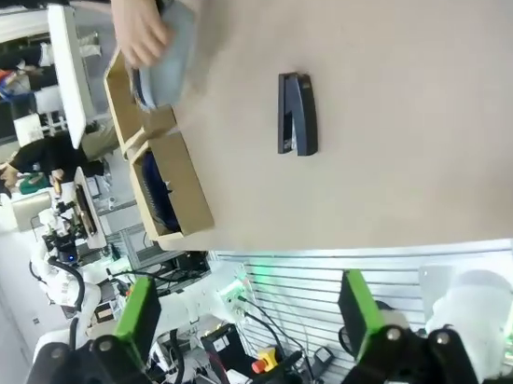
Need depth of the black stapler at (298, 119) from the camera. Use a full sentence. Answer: In camera coordinates, the black stapler at (298, 119) has a depth of 44.6 centimeters.
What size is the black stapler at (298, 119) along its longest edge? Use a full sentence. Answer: The real-world length of the black stapler at (298, 119) comes to approximately 11.4 centimeters.
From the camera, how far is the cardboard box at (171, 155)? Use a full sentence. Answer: From the lens, the cardboard box at (171, 155) is about 76.9 centimeters away.
